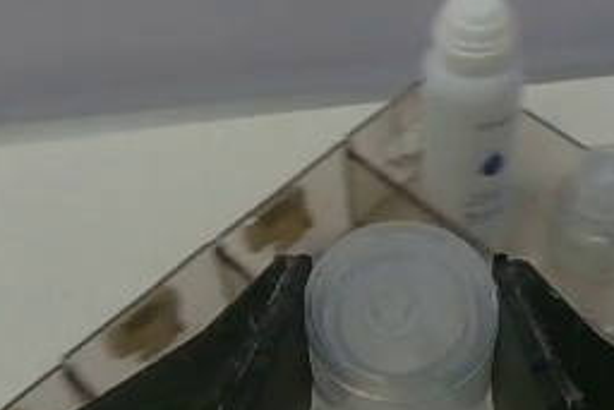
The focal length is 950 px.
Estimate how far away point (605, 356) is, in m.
0.097
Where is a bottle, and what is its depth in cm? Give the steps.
Position in the image: (473, 80)
Edge pixels: (425, 108), (516, 117)
Span in the image = √((516 − 425)² + (117 − 108)²) = 91 px
Actual span ≈ 3.8 cm
Depth = focal length × actual span / span in the image = 950 × 3.8 / 91 = 39.7 cm
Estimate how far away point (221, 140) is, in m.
0.539
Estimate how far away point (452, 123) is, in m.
0.401
